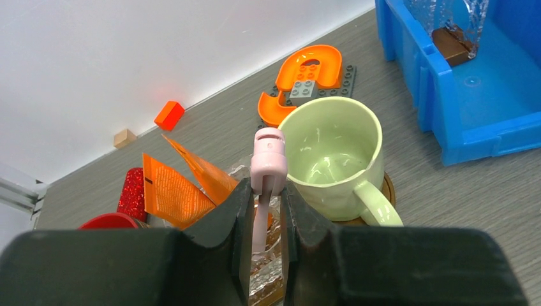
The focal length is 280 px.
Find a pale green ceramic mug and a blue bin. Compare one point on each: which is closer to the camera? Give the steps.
Pale green ceramic mug: at (331, 129), depth ≈ 26.4 cm
Blue bin: at (476, 98), depth ≈ 31.3 cm
Comparison: 26.4 < 31.3
Answer: pale green ceramic mug
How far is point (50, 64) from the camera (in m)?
0.42
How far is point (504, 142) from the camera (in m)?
0.24
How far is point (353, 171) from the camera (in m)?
0.28
